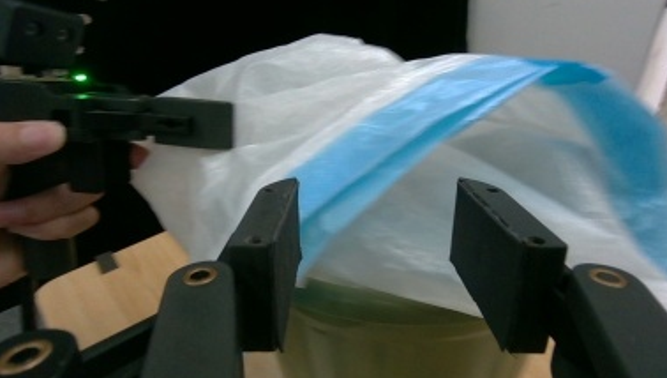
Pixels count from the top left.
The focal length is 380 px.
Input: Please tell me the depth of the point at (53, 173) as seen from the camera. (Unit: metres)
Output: Relative to the camera, the point at (53, 173) sits at a depth of 0.199 metres.
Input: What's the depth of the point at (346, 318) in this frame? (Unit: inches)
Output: The point at (346, 318) sits 6.7 inches from the camera.
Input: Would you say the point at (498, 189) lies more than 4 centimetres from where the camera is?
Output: Yep.
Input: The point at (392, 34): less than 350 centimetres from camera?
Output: Yep.
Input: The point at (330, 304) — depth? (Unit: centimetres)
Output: Along the camera's viewing axis, the point at (330, 304) is 17.2 centimetres out.
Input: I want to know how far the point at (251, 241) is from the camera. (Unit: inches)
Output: Seen from the camera, the point at (251, 241) lies at a depth of 2.8 inches.
